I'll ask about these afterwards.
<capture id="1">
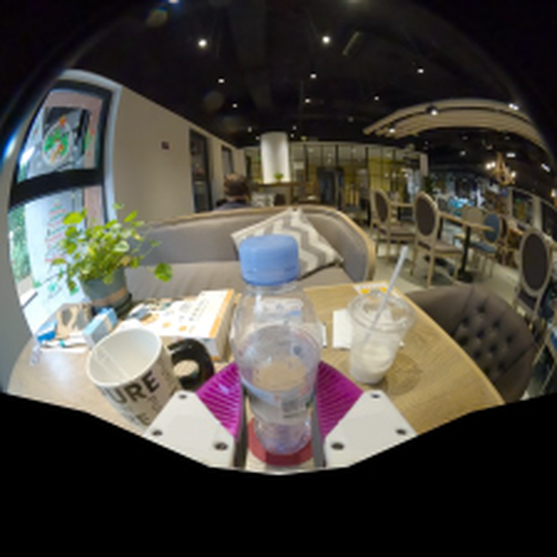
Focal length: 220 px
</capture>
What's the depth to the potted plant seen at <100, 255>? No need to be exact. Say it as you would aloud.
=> Thirty-seven centimetres.
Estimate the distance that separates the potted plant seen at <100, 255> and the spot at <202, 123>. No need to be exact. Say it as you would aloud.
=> Four hundred one centimetres.
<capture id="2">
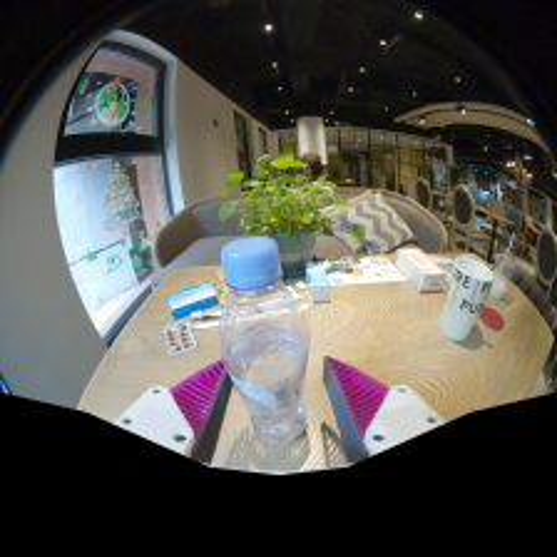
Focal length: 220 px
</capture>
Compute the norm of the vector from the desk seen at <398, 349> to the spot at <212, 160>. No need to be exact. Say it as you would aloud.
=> Two hundred sixty centimetres.
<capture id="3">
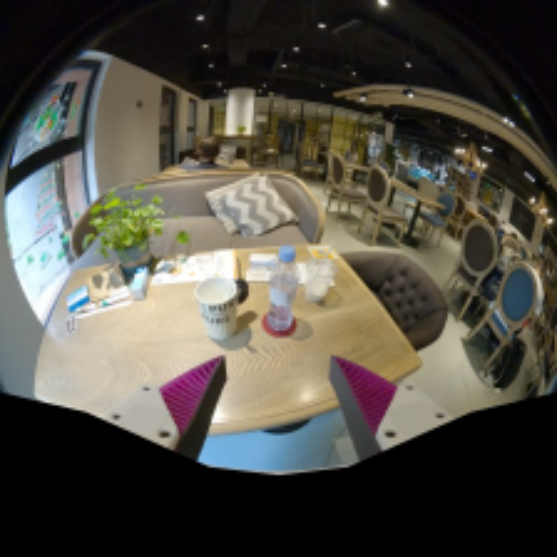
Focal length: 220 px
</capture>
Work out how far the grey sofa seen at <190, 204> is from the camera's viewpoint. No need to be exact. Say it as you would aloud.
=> One hundred forty-eight centimetres.
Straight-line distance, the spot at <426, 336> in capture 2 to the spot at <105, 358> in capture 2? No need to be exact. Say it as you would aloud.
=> Sixty centimetres.
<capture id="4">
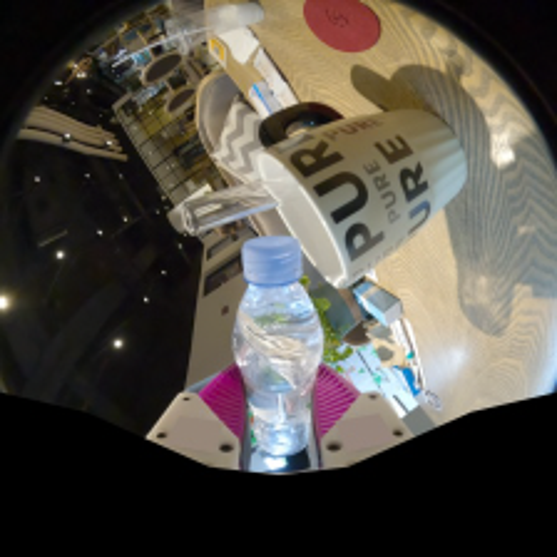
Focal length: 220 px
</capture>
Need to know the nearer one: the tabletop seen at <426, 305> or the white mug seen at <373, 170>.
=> The white mug.
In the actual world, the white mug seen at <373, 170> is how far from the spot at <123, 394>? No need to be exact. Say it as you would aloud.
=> Three hundred eight centimetres.
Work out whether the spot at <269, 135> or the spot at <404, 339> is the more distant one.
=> The spot at <404, 339>.
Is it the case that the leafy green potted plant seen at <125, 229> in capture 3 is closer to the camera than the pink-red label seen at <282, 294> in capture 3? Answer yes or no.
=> No.
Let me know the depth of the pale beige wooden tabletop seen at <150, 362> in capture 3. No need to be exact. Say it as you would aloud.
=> Forty-one centimetres.
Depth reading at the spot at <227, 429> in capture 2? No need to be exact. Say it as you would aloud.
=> Twenty-one centimetres.
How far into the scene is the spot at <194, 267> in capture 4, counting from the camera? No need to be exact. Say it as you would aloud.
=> Five hundred two centimetres.
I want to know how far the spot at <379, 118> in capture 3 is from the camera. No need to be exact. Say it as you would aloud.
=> Four hundred fifty-eight centimetres.
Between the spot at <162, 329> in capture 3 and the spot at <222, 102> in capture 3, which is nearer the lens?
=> The spot at <162, 329> in capture 3.
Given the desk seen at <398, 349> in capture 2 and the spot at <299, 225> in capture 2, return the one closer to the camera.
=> The desk seen at <398, 349> in capture 2.
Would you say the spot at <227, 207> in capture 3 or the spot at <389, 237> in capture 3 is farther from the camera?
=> The spot at <389, 237> in capture 3.
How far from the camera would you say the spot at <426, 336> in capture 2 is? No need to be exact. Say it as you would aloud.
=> Thirty-one centimetres.
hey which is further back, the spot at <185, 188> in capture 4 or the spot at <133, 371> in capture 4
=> The spot at <185, 188> in capture 4.
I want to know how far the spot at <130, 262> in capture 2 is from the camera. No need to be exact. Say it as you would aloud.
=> One hundred twelve centimetres.
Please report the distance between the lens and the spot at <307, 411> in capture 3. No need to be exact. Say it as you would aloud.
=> Thirty-seven centimetres.
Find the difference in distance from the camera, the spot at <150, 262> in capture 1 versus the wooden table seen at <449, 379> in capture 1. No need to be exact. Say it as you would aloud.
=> One hundred eighteen centimetres.
